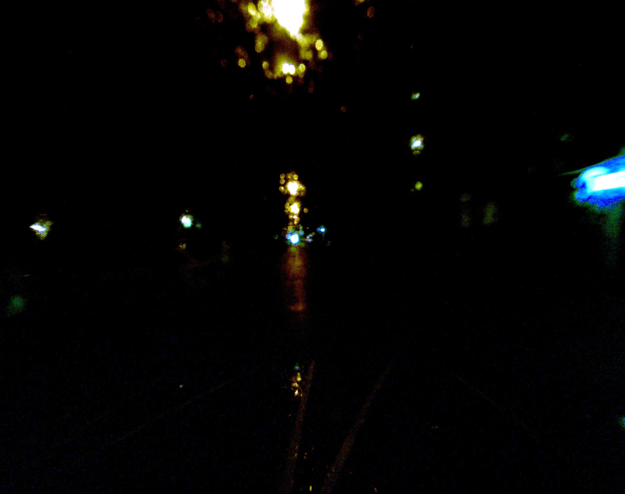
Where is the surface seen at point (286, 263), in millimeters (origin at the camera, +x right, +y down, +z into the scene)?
(-1845, 1130, 16123)

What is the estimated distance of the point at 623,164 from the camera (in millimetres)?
4877

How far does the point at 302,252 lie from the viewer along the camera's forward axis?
25.5 metres

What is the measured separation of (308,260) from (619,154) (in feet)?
45.7

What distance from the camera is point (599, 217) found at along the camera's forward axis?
20.0 feet

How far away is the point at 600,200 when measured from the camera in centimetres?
606

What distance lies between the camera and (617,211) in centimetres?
604

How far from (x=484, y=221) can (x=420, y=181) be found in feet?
18.8

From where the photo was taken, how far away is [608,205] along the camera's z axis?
5.94 meters

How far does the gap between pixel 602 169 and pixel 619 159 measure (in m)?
0.41

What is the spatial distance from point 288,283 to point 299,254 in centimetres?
1449

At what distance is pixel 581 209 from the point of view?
646cm

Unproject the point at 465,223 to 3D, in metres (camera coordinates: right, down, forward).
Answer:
(7.58, -1.14, 11.67)

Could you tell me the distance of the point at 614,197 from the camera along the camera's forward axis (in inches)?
234

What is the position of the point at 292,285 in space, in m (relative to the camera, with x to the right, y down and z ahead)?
(-0.73, 1.39, 8.32)

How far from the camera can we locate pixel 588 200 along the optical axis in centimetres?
629

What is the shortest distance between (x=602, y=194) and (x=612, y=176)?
0.63 meters

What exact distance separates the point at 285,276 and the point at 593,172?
32.0 feet
